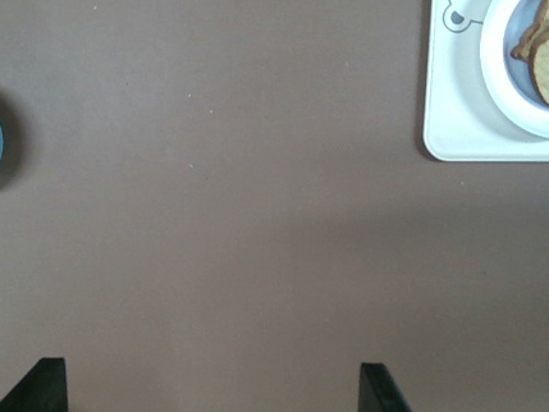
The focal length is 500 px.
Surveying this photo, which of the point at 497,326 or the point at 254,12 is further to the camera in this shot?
the point at 497,326

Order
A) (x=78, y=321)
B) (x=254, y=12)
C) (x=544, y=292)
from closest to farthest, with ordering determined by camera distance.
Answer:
(x=254, y=12) < (x=78, y=321) < (x=544, y=292)

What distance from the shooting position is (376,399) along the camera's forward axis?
5.13 inches

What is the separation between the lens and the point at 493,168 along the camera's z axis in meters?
0.64

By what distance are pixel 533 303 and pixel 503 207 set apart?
139 mm

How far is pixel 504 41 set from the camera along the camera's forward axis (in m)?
0.61

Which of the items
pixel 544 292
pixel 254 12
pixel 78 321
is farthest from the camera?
pixel 544 292

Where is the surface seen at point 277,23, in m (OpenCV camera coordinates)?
(0.002, -0.217, 0.588)

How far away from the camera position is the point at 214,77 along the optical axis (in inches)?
23.33

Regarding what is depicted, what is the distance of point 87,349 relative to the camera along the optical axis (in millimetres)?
641

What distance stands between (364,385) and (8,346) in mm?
627

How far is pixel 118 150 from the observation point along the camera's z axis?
598 millimetres

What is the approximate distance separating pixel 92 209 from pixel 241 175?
190mm

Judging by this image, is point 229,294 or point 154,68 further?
point 229,294

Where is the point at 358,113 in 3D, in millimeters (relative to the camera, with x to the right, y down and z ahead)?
(103, -114, 616)

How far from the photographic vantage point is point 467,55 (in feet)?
2.02

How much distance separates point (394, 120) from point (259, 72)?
17.8cm

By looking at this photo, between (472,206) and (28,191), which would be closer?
(28,191)

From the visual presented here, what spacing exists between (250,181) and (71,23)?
0.929 feet

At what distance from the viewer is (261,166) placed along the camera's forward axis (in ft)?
2.02

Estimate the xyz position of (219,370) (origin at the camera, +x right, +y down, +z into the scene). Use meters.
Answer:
(-0.074, 0.220, 0.662)

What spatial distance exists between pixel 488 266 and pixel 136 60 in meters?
0.52

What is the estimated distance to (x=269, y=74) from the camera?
59.8cm
